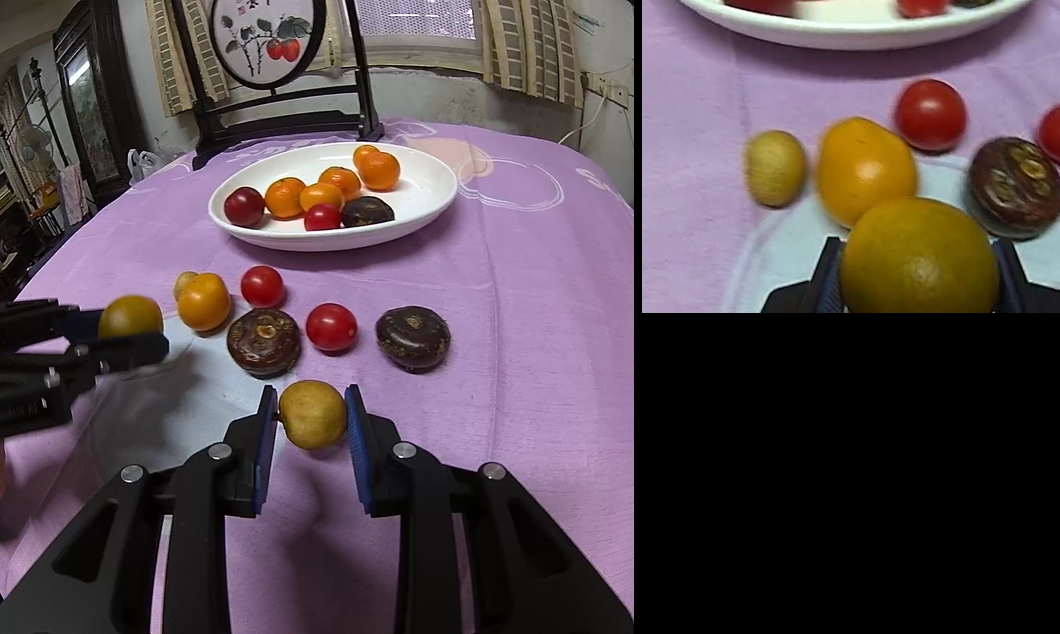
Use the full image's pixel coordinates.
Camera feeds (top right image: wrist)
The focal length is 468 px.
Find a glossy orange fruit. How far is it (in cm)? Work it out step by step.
Position in the image: (865, 169)
Opposite edges: (816, 188), (905, 144)
Size in pixels = sqrt((905 - 816)**2 + (188 - 144)**2) = 99 px
True size ~ 3.5 cm
Depth = focal length * true size / size in pixels = 468 * 3.5 / 99 = 16.5 cm
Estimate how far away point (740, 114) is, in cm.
19.7
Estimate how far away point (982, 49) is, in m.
0.247
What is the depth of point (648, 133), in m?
0.183
